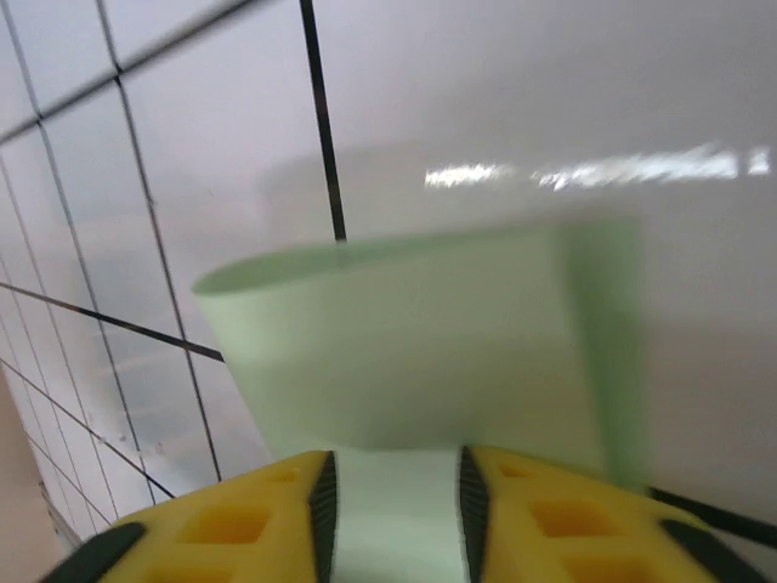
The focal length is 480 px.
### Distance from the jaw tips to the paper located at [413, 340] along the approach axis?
1.8 cm

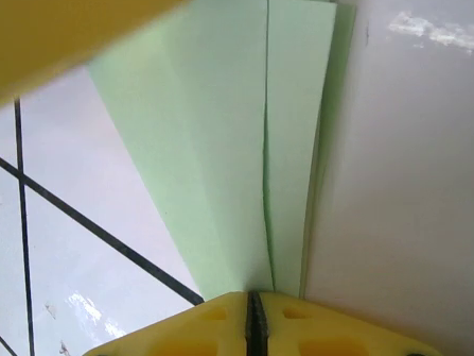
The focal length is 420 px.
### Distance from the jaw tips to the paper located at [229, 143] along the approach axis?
1.0 cm

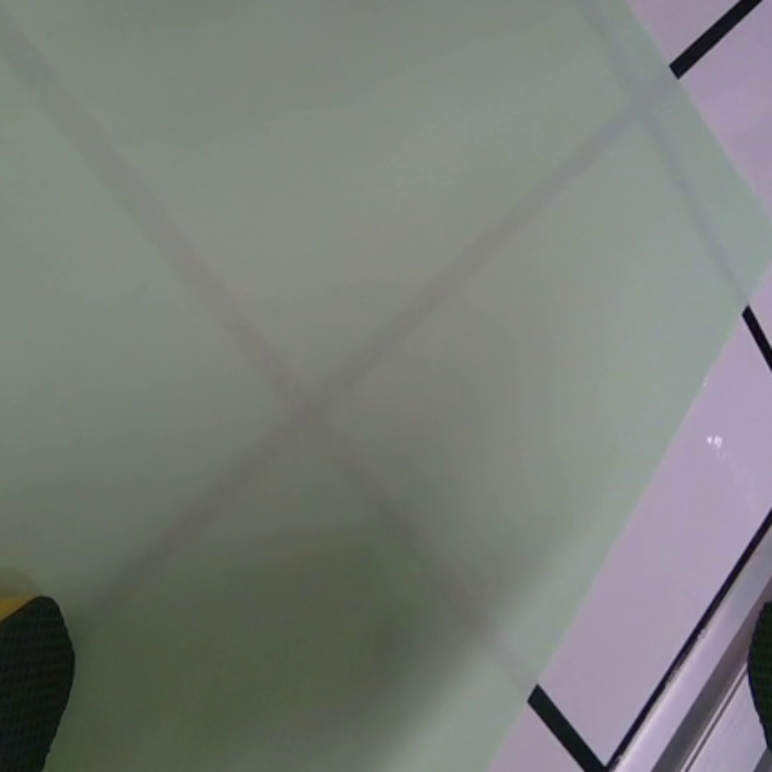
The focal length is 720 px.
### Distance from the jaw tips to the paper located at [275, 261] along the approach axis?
4.0 cm

